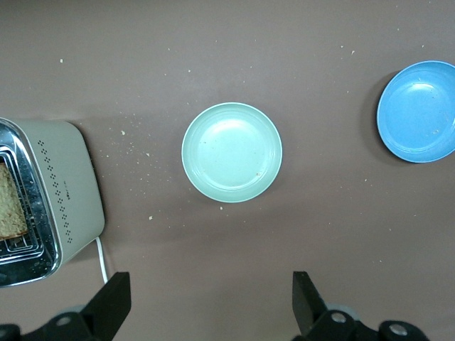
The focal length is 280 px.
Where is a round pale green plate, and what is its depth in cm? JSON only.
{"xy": [232, 153], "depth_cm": 55.9}
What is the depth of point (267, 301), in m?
0.618
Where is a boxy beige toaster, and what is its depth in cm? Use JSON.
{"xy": [60, 192], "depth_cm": 42.7}
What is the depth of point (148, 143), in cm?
55.7
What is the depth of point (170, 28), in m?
0.522
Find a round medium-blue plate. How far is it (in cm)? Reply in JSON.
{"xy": [418, 111], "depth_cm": 54.9}
